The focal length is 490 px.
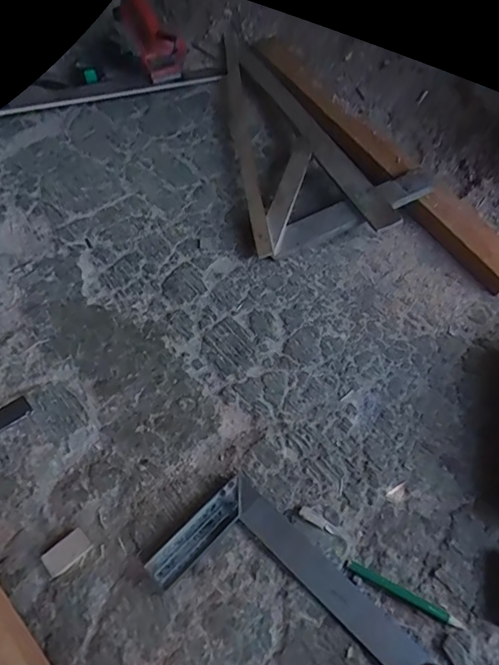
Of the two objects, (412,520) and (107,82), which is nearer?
(412,520)

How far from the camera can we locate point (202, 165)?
1001 millimetres

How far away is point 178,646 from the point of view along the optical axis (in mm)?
528

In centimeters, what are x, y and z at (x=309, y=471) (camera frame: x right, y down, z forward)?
(7.9, 18.2, 64.5)

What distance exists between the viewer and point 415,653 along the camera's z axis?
0.525 m

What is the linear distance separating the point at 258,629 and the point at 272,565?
0.218 ft

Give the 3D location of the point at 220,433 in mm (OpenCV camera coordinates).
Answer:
(-40, 139, 676)

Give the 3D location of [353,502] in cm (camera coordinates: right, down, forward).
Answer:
(13.1, 21.5, 62.0)

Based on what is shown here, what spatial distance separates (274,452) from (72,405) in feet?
0.958

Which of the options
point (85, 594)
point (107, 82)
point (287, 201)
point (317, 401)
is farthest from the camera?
point (107, 82)

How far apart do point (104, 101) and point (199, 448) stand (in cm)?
86.5

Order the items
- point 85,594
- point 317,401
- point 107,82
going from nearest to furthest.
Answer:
point 85,594, point 317,401, point 107,82

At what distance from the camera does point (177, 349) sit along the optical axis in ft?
2.463

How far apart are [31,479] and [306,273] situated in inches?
20.52

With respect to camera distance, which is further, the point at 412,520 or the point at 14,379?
the point at 14,379

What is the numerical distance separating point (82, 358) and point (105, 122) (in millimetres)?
603

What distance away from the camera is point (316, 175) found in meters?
0.964

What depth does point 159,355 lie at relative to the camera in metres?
0.744

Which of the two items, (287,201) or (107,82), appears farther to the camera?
(107,82)

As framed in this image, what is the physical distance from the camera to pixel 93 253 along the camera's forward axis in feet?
2.859

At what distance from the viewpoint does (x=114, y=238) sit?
2.914 ft

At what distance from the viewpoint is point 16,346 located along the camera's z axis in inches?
29.81

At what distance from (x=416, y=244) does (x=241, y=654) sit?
68.6cm
